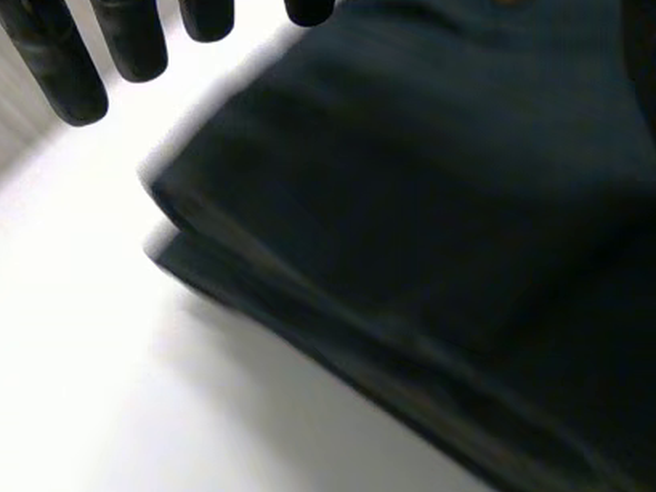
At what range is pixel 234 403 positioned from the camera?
0.293m

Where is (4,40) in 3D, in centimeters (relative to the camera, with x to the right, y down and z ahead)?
(-28.2, -17.9, 55.0)

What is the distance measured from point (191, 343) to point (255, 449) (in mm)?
77

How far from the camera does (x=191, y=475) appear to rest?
0.275 metres

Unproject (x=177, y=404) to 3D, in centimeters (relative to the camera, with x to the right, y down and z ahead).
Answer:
(-7.3, 7.7, 30.3)

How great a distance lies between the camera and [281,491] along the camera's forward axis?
257mm

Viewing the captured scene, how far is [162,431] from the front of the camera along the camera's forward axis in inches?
11.60

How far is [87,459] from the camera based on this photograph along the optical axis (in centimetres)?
29.8

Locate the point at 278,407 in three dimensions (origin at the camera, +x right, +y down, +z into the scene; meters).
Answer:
(-0.022, 0.074, 0.284)

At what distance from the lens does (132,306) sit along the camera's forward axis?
0.362 m

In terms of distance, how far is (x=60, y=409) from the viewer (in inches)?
12.81

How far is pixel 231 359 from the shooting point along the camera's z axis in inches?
12.26

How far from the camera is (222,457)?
0.275 m

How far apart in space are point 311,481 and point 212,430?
0.057 meters

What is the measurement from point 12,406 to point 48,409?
28 mm

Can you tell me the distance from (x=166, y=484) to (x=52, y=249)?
22.0 cm
